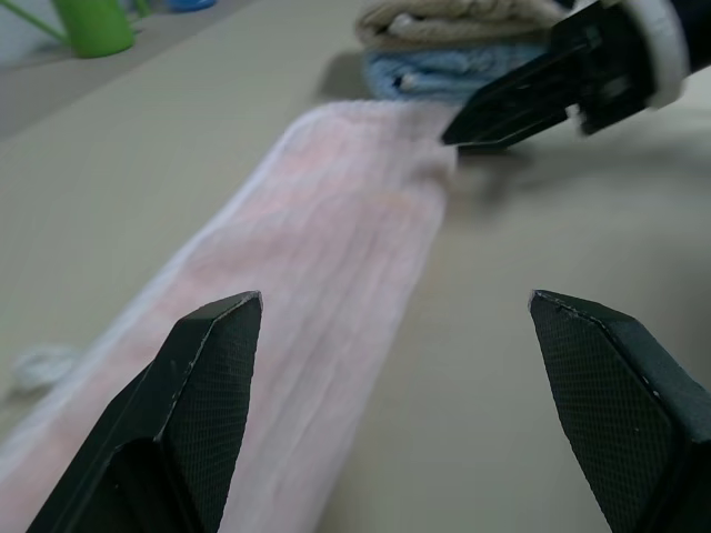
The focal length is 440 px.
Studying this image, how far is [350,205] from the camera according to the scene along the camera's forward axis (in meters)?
0.255

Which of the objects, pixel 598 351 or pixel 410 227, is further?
pixel 410 227

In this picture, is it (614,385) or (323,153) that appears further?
(323,153)

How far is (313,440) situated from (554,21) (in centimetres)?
31.5

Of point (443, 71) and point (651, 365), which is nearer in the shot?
point (651, 365)

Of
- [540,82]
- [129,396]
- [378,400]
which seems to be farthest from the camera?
[540,82]

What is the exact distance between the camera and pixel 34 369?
0.628 feet

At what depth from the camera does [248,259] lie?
0.736ft

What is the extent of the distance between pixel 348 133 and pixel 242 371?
0.259 metres

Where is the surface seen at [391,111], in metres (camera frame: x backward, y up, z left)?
(-0.336, 0.121, -0.028)

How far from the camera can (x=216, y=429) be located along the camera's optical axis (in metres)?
0.071

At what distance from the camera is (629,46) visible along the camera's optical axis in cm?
21.7

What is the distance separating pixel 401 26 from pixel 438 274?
0.216 m

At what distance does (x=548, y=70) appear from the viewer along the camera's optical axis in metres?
0.227

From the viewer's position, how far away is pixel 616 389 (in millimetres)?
69

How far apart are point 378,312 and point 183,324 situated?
0.433 feet

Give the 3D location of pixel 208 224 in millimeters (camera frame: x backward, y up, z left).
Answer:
(-249, 25, 84)

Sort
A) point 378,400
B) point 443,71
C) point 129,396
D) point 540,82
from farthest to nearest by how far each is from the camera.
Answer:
1. point 443,71
2. point 540,82
3. point 378,400
4. point 129,396

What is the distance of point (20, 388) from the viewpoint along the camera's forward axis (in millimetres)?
186

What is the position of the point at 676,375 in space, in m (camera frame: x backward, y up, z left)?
(-0.063, -0.016, -0.046)

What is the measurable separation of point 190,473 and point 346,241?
17.9cm

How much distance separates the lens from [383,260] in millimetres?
225
